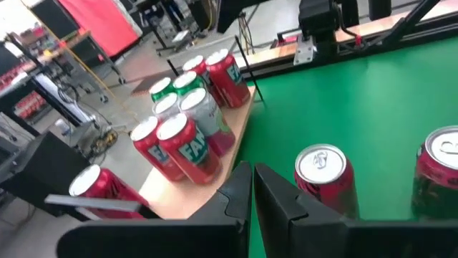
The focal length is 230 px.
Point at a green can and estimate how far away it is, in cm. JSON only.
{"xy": [162, 88], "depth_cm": 48.9}
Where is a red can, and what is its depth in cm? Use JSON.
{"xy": [223, 69], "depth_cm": 47.5}
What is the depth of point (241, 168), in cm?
9.7
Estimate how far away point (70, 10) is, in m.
4.33
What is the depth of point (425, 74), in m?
0.44
